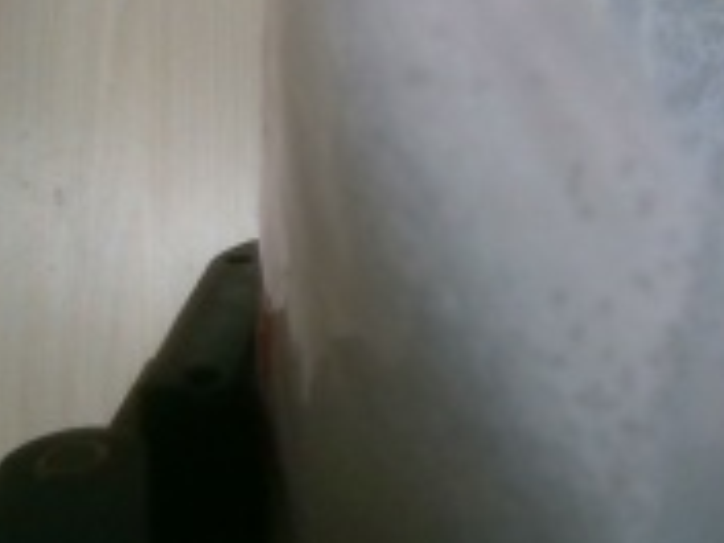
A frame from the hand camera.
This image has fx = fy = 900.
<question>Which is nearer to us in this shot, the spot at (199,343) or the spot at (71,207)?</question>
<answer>The spot at (199,343)</answer>
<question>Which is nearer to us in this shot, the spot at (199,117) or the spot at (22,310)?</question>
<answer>The spot at (22,310)</answer>
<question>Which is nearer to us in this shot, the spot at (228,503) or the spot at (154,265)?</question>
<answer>The spot at (228,503)</answer>
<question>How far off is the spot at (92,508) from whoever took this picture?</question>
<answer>About 6.6 cm</answer>
